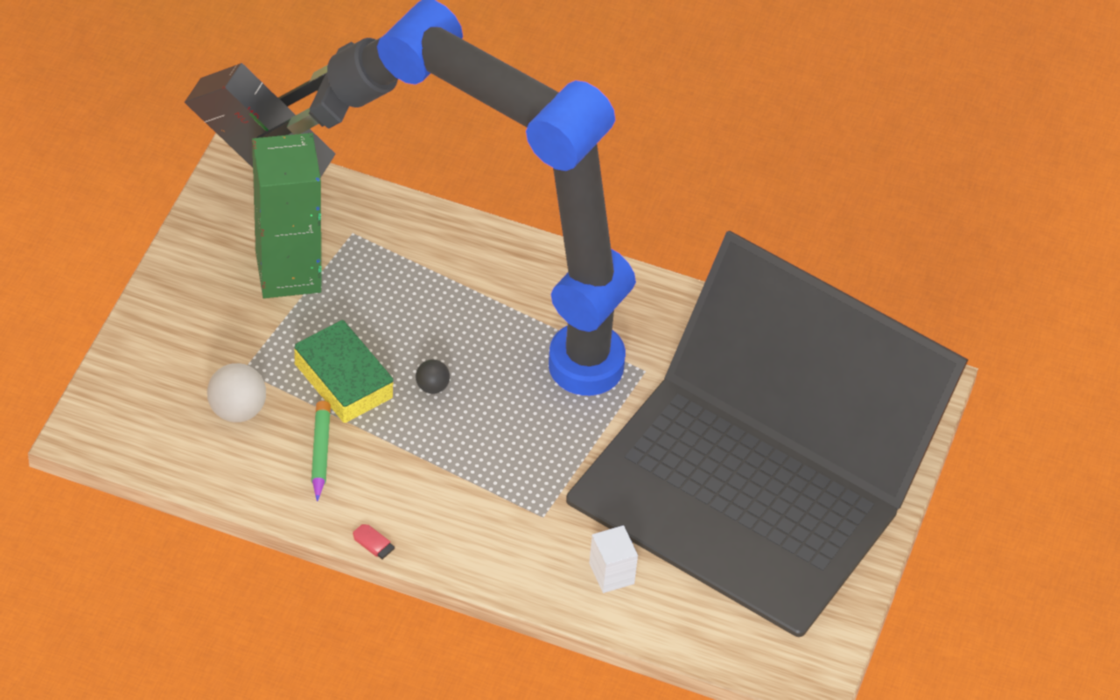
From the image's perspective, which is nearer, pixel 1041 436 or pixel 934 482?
pixel 934 482

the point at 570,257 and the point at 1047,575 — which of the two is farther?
the point at 1047,575

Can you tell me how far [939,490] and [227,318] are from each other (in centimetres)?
120.6

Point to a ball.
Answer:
(432, 376)

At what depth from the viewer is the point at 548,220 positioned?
5051 mm

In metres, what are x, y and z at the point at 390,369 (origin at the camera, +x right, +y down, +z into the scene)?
(-0.195, 0.023, 3.994)

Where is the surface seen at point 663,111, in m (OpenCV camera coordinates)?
(0.155, -0.356, 5.194)

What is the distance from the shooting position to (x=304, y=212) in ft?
12.920

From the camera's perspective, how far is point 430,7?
389.5 centimetres

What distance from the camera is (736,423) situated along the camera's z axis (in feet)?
12.986

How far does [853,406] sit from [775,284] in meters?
0.162

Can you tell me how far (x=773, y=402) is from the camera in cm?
393.8

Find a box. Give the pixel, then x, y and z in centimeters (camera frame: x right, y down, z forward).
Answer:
(287, 214), at (-30.9, -15.3, 393.6)

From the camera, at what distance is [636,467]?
391.2 centimetres

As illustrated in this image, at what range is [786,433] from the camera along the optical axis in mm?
3938

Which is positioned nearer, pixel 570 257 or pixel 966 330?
pixel 570 257

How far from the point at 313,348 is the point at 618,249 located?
3.715ft

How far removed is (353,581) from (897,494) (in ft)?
3.307

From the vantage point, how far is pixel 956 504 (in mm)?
4775
